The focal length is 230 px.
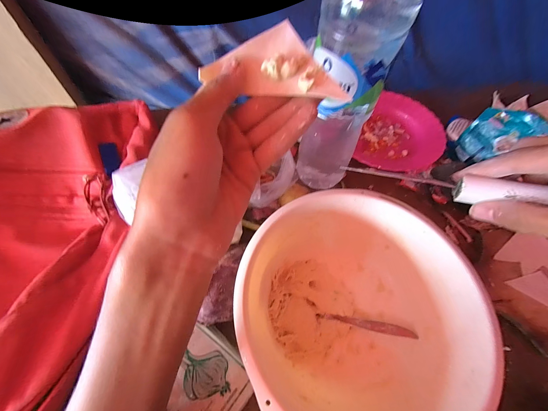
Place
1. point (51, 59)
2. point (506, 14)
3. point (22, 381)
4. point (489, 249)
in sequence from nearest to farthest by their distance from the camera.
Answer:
point (22, 381) < point (489, 249) < point (51, 59) < point (506, 14)

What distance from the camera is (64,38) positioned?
580 millimetres

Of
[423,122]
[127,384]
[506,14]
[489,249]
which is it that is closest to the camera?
[127,384]

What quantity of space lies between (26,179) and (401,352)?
57.1cm

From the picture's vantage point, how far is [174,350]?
149 millimetres

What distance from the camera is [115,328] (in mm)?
126

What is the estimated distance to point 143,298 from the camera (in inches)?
4.80

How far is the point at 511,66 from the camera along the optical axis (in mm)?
788

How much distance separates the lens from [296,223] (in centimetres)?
29.5

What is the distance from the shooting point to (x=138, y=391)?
0.467 feet

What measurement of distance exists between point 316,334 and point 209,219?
0.233 m

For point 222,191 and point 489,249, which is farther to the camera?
point 489,249

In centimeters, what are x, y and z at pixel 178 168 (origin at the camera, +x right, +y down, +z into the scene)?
(-4.6, -1.8, 11.3)

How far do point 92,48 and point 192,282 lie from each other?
780mm

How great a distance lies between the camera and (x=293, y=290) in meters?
0.306

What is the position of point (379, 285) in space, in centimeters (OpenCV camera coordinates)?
(14.9, 11.2, 32.8)

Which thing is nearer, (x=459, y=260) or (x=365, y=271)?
(x=459, y=260)

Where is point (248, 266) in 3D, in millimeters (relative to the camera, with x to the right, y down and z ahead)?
(-26, 63, 240)

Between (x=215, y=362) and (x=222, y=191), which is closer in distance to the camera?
(x=222, y=191)

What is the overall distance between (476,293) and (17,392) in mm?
442

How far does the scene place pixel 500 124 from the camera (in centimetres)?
37.8

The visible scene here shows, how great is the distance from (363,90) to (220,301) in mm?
268

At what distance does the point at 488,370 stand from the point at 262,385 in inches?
7.73
